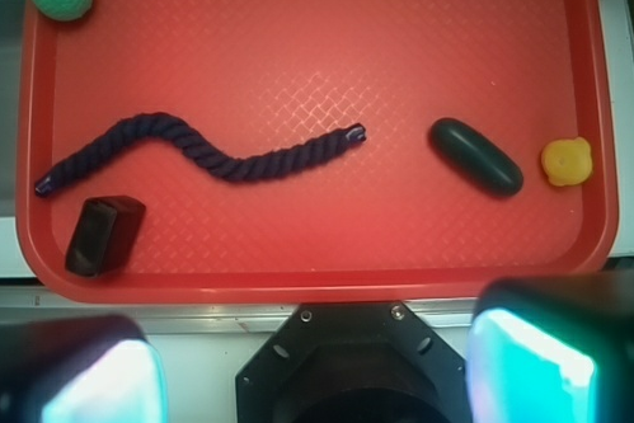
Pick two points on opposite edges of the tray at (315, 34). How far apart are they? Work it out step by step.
Real size ≈ 41.5 cm
Opposite edges: (20, 92), (607, 92)
Apparent size = 607 - 20 = 587 px
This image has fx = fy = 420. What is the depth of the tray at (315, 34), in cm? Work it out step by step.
Depth = focal length · real size / apparent size = 420 · 41.5 / 587 = 29.7 cm
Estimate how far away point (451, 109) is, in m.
0.30
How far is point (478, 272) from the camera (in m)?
0.29
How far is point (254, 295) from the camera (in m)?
0.28
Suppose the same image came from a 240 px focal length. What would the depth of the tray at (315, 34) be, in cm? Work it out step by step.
Depth = focal length · real size / apparent size = 240 · 41.5 / 587 = 17.0 cm
